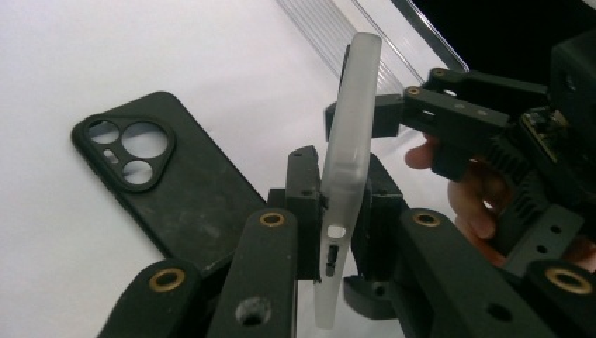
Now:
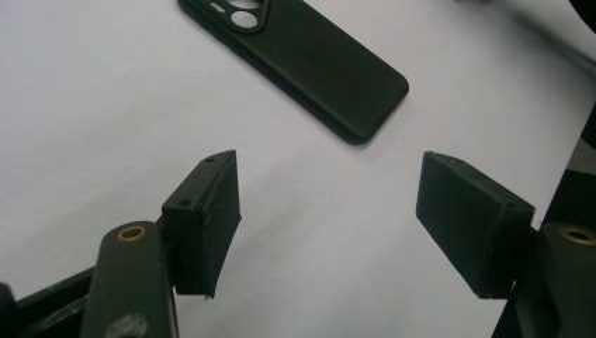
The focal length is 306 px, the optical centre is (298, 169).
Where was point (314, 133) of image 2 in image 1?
hidden
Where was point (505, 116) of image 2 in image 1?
hidden
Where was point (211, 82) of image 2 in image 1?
[83, 245]
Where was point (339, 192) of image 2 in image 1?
out of view
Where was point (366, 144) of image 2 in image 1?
hidden
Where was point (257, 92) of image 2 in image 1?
[135, 256]
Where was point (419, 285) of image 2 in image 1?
out of view
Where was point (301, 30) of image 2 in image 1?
[201, 182]
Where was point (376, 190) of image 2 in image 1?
out of view
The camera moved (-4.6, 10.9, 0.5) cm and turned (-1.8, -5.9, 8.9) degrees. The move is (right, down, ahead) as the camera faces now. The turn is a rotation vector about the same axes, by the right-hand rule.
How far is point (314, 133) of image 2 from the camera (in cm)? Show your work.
Match in image 1: hidden, so can't triangulate
Estimated depth ≈ 18.9 cm
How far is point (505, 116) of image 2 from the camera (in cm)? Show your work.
Match in image 1: hidden, so can't triangulate
Estimated depth ≈ 25.3 cm
